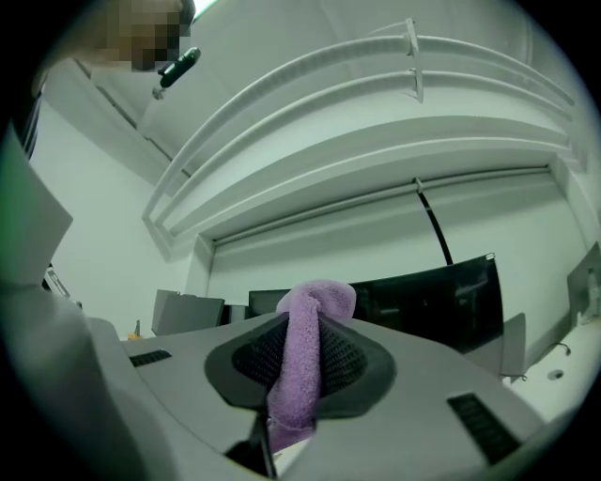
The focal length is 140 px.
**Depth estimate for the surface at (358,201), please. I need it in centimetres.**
The camera is 84.9 centimetres from the surface at (358,201).

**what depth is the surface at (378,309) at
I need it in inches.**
It's 10.3 inches away.

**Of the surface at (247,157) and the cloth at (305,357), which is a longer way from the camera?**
The surface at (247,157) is further.

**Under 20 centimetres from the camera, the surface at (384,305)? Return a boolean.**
false

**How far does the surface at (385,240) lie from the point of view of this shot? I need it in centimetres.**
Close to 71.7 centimetres.

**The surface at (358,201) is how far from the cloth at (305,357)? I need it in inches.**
Around 35.7 inches, point to point.

